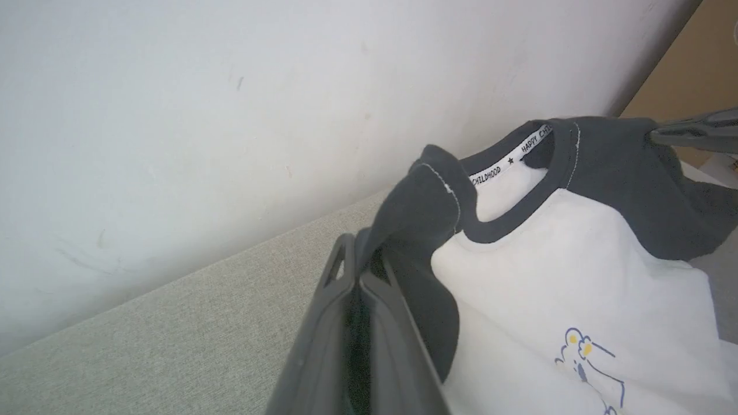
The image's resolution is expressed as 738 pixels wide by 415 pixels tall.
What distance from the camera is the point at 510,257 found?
23.8cm

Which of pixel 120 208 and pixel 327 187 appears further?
pixel 327 187

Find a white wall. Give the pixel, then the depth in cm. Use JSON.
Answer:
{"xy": [229, 115], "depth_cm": 29.2}

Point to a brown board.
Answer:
(701,74)

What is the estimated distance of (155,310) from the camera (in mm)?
248

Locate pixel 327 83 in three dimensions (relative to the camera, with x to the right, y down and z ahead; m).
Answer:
(-0.047, -0.140, 0.318)

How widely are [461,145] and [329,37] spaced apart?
13.35 inches

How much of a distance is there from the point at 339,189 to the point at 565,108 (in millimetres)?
561

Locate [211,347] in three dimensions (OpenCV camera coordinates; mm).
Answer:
(-124, 110, 224)

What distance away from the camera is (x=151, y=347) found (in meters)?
0.224

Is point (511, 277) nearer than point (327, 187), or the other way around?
point (511, 277)

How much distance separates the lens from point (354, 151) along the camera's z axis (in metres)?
0.416

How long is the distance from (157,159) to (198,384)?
21.9 centimetres

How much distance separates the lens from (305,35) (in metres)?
0.270

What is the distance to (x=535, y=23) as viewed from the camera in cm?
40.5

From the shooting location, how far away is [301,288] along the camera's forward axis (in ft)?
0.855

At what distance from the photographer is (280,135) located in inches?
13.31

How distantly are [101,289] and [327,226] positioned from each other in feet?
0.997

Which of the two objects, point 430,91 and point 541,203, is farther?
point 430,91
